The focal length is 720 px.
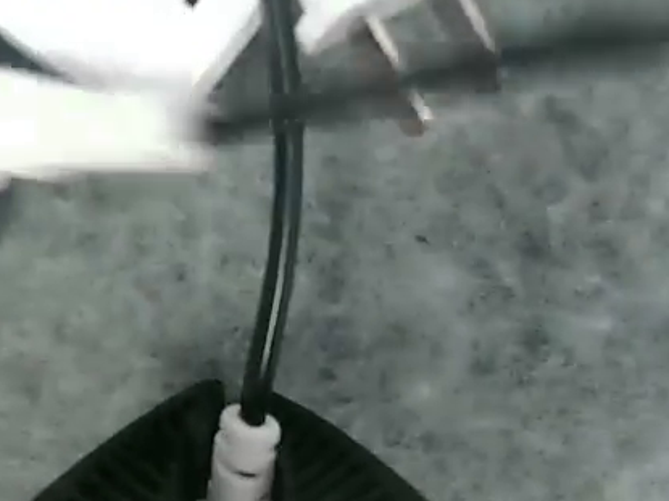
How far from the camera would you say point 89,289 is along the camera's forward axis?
11.4cm

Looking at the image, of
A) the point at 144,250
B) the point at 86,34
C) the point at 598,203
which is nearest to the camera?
the point at 86,34

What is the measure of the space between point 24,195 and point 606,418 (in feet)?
0.377

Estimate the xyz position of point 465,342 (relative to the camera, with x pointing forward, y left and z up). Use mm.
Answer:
(135, -24, -17)

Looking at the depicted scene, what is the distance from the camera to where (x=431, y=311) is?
0.132 meters

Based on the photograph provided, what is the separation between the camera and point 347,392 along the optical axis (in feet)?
0.425

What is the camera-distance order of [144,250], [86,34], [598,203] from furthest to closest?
[598,203], [144,250], [86,34]

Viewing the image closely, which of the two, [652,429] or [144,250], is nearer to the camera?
[144,250]

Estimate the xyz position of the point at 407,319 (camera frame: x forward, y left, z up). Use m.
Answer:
(0.131, -0.013, -0.012)

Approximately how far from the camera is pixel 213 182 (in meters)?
0.117

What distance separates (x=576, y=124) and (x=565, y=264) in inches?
1.00

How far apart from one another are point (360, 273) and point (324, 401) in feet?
0.079

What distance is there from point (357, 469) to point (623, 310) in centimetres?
6.7

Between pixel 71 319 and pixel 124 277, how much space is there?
11 mm

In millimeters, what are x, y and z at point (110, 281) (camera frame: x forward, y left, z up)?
(115, 36, -5)

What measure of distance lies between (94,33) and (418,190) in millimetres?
60

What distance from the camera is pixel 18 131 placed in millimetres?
79

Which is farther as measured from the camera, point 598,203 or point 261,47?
point 598,203

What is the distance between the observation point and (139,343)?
4.63 inches

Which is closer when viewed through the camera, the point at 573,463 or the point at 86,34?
the point at 86,34

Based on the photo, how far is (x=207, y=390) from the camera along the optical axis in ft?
0.384

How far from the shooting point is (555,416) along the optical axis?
0.467 ft

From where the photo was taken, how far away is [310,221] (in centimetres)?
12.3
